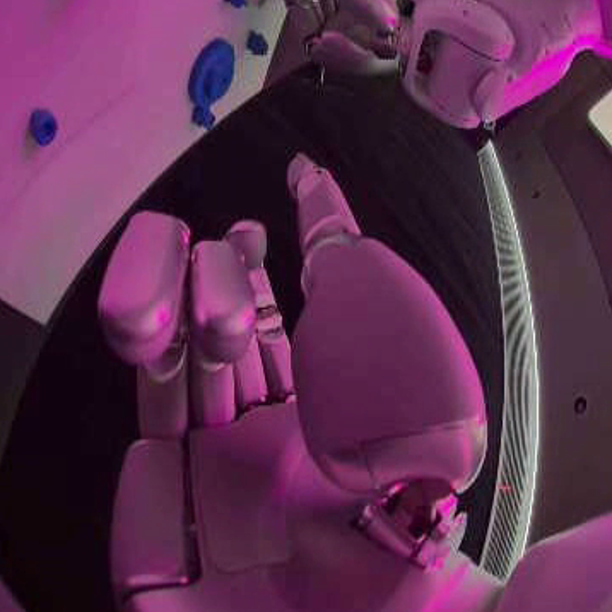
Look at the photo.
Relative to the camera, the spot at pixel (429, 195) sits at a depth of 109.9 cm.
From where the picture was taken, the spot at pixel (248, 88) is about 26.6 cm away.
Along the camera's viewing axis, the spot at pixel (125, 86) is 9.6 cm out.
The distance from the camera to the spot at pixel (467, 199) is 136.9 cm.
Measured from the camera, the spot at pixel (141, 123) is 13.5 cm away.
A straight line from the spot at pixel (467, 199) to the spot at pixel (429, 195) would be 59.3 cm long.
